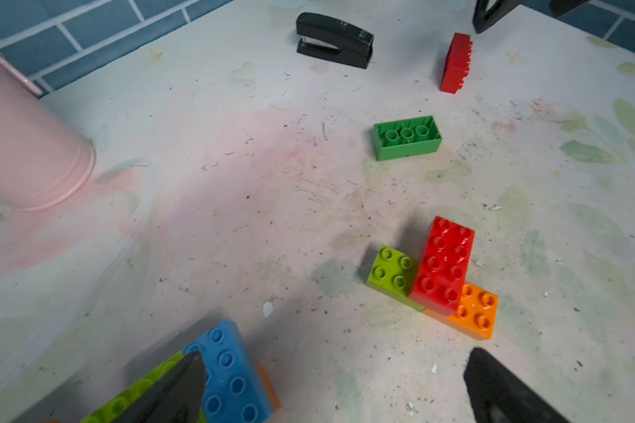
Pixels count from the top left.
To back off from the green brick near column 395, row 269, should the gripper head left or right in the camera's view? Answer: Left
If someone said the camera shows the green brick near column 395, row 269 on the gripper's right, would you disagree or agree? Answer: Agree
